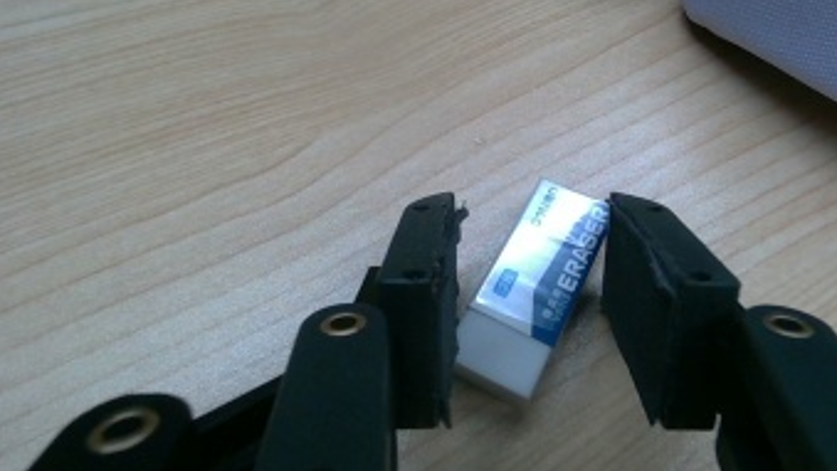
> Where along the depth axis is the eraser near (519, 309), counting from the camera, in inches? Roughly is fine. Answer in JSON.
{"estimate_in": 4}
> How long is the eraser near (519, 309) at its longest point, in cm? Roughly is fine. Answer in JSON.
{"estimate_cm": 4}
